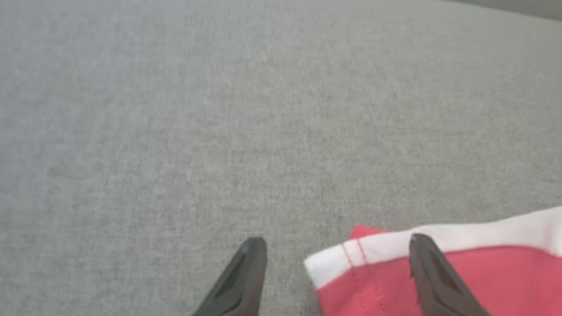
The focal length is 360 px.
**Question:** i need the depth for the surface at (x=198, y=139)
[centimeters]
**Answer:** 16.2

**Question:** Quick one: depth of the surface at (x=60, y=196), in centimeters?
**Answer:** 14.0

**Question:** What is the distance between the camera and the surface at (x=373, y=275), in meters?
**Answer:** 0.113

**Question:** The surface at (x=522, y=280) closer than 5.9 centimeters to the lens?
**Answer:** no

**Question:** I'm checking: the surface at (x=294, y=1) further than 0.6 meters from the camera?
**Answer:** no

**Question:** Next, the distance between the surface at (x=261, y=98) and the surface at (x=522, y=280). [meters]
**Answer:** 0.137

